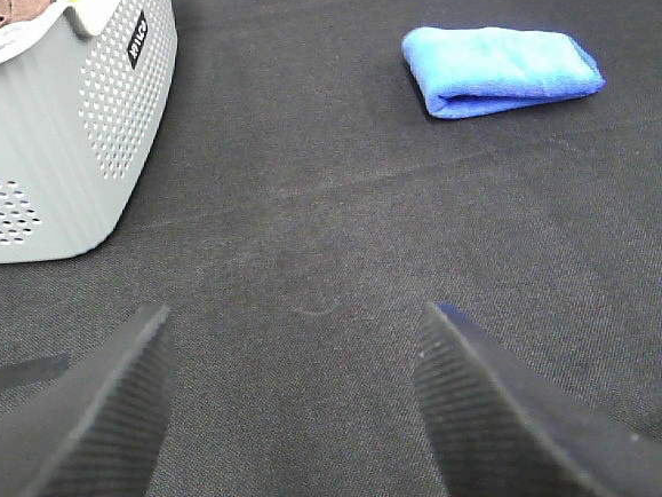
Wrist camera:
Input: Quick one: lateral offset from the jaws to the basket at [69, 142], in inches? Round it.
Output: 6 in left
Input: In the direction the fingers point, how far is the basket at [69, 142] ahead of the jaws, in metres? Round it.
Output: roughly 0.28 m
